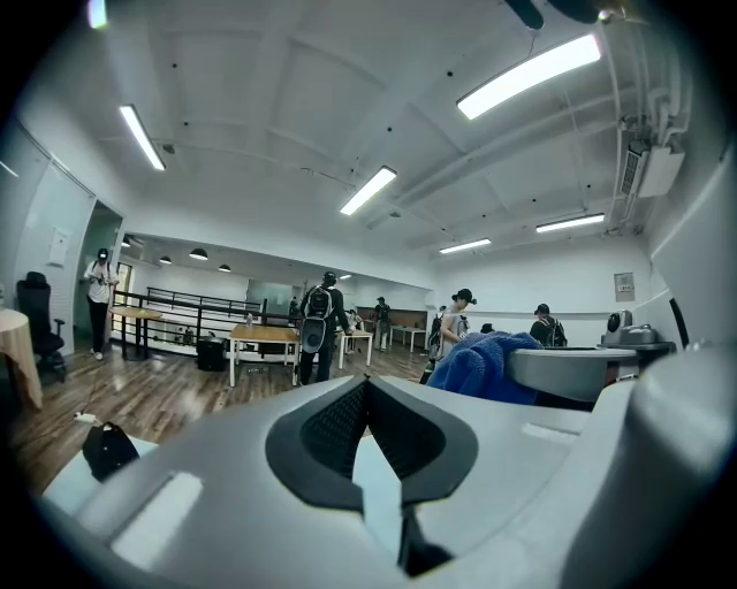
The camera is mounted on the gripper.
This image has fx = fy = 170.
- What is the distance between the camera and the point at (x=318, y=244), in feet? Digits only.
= 12.4
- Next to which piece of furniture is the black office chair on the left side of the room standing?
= The black office chair is next to a table covered with a light-coloured tablecloth.
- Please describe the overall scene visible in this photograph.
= The photograph shows a spacious indoor room with white walls, a white ceiling fitted with bright rectangular lights, and a wood-look floor. Several people, some wearing caps and backpacks, are standing around the room near tables. A grey surface and the dark jaws of a gripper occupy the foreground, with a crumpled blue cloth to the right.
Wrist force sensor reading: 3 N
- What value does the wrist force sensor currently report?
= The wrist force sensor reports 3 N.
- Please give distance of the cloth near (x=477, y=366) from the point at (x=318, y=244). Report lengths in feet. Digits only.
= 13.2
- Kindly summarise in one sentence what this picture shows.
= The picture shows a wide-angle view from a gripper of a large, brightly lit room in which several people are standing among tables.
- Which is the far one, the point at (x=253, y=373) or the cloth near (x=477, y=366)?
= point at (x=253, y=373)
